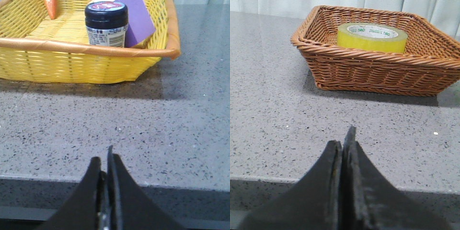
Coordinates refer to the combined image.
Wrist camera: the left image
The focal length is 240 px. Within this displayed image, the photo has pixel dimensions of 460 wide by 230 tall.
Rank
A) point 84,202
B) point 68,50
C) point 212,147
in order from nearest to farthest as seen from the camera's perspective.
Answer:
point 84,202 < point 212,147 < point 68,50

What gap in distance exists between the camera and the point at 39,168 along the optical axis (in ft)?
0.61

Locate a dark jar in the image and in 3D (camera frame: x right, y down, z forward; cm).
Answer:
(106, 21), at (-0.9, -9.7, 24.5)

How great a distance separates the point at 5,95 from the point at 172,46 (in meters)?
0.19

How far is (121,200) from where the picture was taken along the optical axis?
0.08 m

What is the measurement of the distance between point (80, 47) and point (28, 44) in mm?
52

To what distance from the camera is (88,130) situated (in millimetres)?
222

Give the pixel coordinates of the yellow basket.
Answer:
(60, 63)

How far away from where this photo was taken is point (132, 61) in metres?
0.24

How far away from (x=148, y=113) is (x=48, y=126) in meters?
0.10

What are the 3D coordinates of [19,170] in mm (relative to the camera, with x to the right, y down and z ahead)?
(-75, 43, 183)

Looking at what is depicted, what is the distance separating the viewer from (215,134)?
0.22 m

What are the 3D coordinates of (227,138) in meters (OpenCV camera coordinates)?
(0.098, 0.021, 0.216)

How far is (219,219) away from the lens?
187mm

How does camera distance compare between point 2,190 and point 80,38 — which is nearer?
point 2,190

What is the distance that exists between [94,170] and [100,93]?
18.6cm

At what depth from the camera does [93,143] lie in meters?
0.21

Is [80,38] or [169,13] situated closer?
[169,13]

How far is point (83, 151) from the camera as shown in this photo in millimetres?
200
